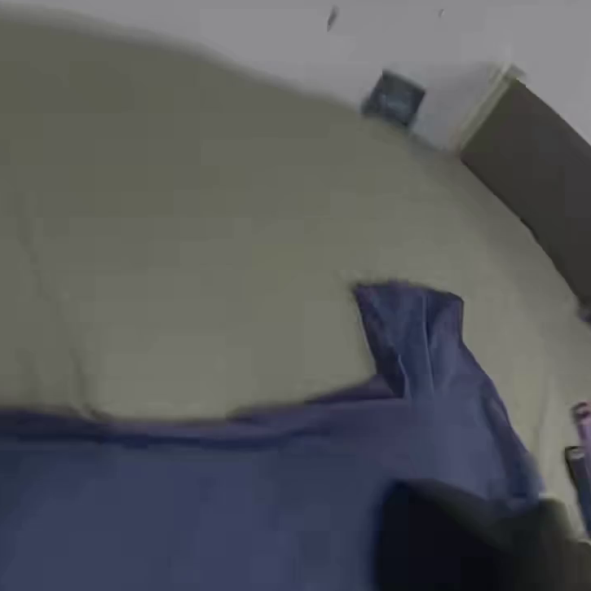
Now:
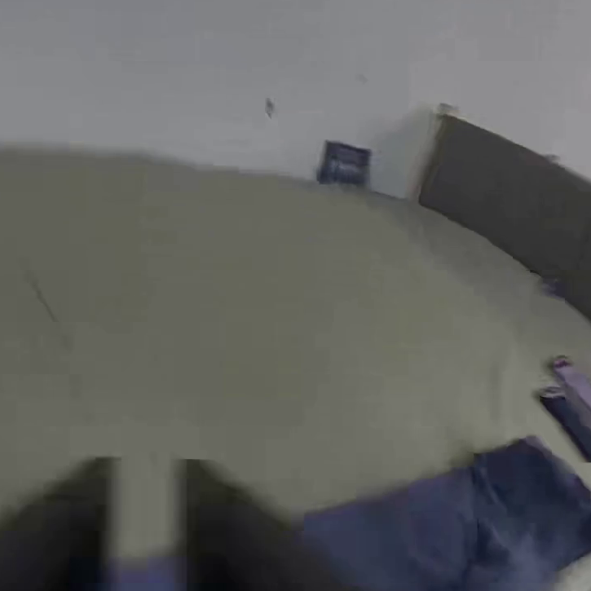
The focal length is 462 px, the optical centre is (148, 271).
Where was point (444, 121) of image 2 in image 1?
[511, 85]
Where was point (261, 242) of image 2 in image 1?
[320, 206]
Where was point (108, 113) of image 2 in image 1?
out of view
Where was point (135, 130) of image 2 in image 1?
[166, 9]
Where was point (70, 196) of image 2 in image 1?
[80, 98]
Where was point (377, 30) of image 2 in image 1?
out of view
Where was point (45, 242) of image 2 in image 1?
[43, 184]
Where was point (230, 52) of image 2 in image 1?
out of view
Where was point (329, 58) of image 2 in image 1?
out of view
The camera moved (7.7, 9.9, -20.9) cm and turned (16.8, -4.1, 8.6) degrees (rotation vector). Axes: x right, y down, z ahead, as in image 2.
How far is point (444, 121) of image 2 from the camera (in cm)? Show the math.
In image 1: (511, 85)
Lens distortion: too large to triangulate
Depth by eye ≈ 124.1 cm
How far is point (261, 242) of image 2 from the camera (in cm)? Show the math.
In image 1: (320, 206)
Lens distortion: too large to triangulate
Depth by eye ≈ 79.5 cm
